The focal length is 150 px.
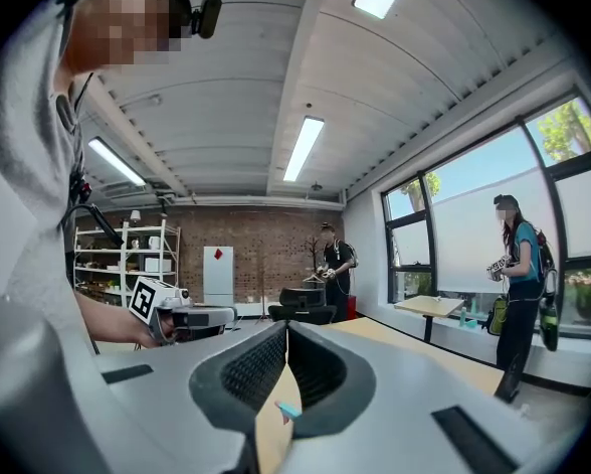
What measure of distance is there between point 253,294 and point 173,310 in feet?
10.280

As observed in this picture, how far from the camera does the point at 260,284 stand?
3102mm

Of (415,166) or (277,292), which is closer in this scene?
(415,166)

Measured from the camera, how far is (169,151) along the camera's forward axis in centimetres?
175.2

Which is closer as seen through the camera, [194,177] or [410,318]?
[410,318]

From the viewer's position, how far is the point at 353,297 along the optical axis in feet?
8.748

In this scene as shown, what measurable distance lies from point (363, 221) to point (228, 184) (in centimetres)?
292.0

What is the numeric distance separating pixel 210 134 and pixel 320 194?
8.829 ft

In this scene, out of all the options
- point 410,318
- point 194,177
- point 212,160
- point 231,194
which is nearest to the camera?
point 410,318

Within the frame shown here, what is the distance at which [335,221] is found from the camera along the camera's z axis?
12.316 feet

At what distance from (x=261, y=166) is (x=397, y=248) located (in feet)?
9.351

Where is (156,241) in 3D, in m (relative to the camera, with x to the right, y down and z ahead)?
(-2.572, 0.032, 2.209)

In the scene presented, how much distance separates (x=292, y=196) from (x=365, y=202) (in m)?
1.632

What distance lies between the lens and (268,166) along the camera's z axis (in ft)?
8.277

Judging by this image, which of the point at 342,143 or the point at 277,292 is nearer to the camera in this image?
the point at 342,143

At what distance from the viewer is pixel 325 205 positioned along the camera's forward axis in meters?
3.365

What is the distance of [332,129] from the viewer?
5.746 ft

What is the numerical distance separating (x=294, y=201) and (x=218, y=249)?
5.739 feet

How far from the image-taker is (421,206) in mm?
2063

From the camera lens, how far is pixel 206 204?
288.6cm

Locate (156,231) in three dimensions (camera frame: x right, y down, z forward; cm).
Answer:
(-269.1, -14.4, 231.7)

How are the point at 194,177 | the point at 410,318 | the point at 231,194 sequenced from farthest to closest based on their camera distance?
1. the point at 231,194
2. the point at 194,177
3. the point at 410,318

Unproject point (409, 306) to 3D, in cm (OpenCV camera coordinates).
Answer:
(121.7, 71.0, 131.1)
